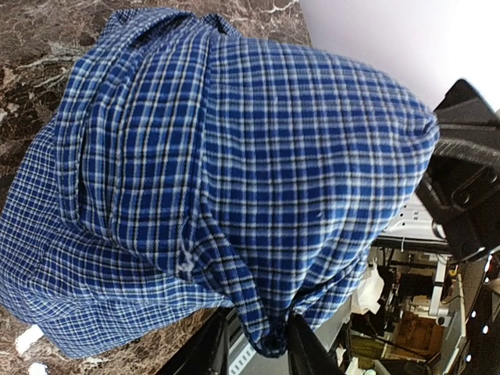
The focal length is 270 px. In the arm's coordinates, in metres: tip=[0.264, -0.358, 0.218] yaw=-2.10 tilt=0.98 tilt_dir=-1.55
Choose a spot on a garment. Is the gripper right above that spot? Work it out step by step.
Garment: at (212, 167)
Where the gripper would land: (252, 327)
Offset right in the image ≈ -0.012 m
Offset up in the image ≈ 0.060 m
Image right, in the arm's axes = (cos(yaw), sin(yaw)) = (cos(-2.10), sin(-2.10)) = (-0.505, -0.863)
Image up, in the arm's axes = (-sin(yaw), cos(yaw)) = (0.863, -0.505)
Move = offset right × image right + offset up × image up = -0.012 × (-0.505, -0.863) + 0.060 × (0.863, -0.505) = (0.058, -0.020) m
New position = tip + move = (0.264, -0.358) + (0.058, -0.020) = (0.322, -0.378) m
Distance to move = √(0.058² + (-0.020)²) = 0.061 m
Lined up (within 0.02 m)? 0.061 ≥ 0.02, so no
